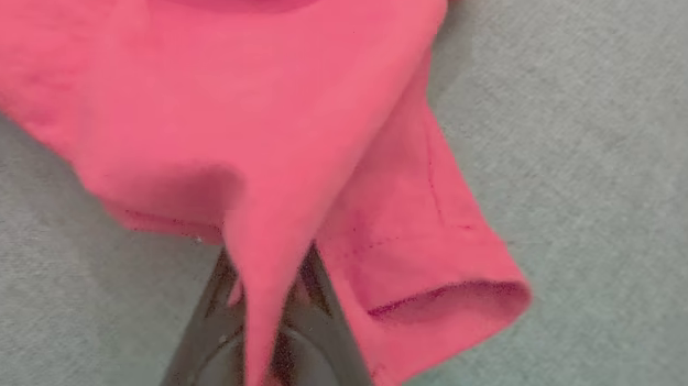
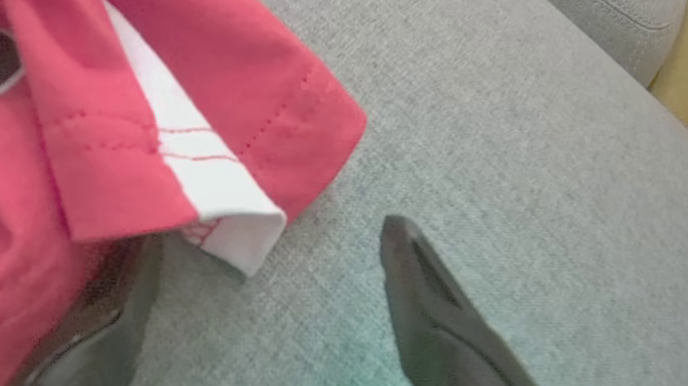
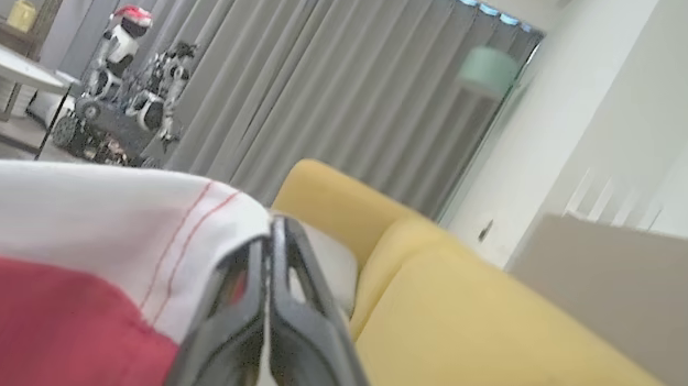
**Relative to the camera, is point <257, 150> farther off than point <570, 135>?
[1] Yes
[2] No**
[1]

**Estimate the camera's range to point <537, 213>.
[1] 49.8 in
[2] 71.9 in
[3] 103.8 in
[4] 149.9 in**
[2]

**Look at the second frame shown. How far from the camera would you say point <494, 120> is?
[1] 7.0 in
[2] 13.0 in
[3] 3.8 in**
[1]

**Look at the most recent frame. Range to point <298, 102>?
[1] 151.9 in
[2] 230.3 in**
[1]

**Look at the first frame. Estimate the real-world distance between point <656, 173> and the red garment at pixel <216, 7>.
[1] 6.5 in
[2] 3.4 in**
[1]

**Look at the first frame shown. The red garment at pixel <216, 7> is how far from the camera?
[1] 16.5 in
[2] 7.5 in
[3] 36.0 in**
[2]

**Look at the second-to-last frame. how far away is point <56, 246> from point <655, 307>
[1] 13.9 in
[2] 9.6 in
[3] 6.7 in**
[3]

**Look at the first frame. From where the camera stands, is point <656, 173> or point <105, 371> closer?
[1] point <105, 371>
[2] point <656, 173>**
[1]

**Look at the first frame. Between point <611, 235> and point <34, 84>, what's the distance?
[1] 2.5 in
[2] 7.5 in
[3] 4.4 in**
[2]

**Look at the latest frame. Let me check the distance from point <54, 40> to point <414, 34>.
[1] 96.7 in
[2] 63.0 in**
[1]

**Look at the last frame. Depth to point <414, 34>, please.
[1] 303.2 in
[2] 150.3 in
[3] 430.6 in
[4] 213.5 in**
[2]

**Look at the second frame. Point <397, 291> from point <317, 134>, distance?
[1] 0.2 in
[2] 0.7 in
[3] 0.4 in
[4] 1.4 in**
[4]

